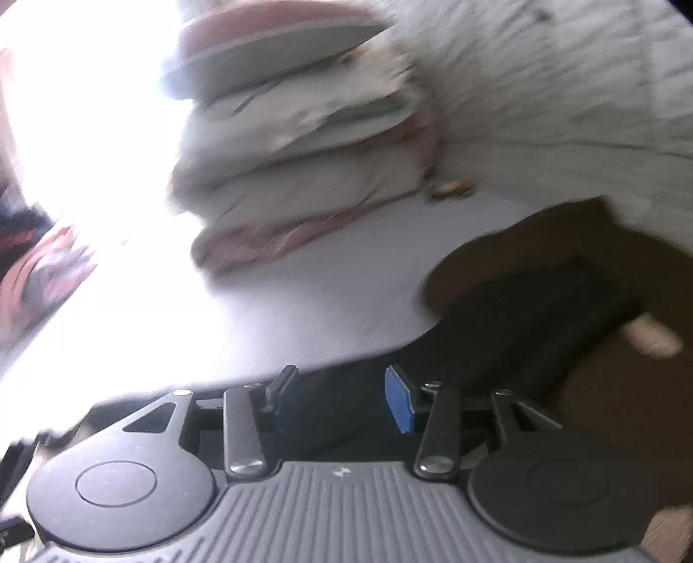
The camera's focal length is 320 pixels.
Query: Report the depth value at the dark cloth at 541,303. In cm, please. Roughly is fine.
Result: 19 centimetres
Query: Compare the depth of the spot at pixel 583,345 and the spot at pixel 101,327. Which is farther?
Result: the spot at pixel 101,327
Query: If I'm looking through this camera, how far away is the spot at pixel 286,62 in cm? Roughly is fine.
Result: 38 centimetres
